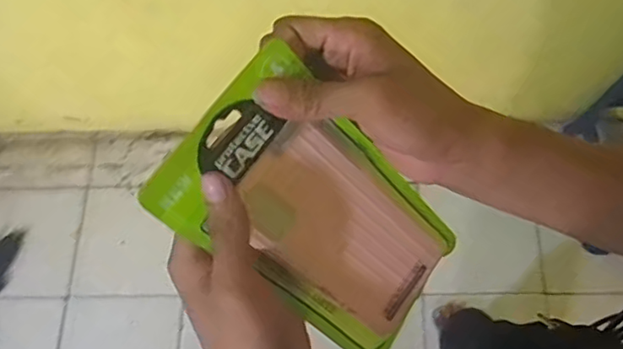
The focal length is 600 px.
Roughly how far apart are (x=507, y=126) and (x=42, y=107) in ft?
5.100

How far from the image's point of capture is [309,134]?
34.3 cm

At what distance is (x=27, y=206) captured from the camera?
5.557 ft

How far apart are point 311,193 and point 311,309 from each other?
76mm

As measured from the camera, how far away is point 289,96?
0.321 m

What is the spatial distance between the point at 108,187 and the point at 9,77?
37.1cm

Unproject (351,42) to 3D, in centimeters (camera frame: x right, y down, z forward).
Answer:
(2.3, -7.4, 33.6)

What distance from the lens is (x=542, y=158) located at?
36.1 centimetres

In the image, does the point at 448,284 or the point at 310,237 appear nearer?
the point at 310,237

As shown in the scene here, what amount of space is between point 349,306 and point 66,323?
1339mm

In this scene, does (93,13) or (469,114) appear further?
(93,13)

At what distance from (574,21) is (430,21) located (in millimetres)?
315

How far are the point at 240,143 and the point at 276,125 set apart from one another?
0.90 inches

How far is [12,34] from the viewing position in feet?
4.541

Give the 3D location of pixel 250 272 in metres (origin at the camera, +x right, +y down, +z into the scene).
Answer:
(-0.030, 0.049, 0.306)

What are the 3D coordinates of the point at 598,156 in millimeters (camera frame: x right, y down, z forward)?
(192, -12, 390)

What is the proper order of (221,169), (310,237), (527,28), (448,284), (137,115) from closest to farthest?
(221,169) < (310,237) < (527,28) < (448,284) < (137,115)

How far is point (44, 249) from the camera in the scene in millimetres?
1641

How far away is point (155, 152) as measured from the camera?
1752mm

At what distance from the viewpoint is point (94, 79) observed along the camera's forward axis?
1.539 m

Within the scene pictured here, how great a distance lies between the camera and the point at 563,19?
4.182 ft

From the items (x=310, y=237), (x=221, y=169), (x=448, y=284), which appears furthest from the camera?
(x=448, y=284)

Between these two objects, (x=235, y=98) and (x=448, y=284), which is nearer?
(x=235, y=98)
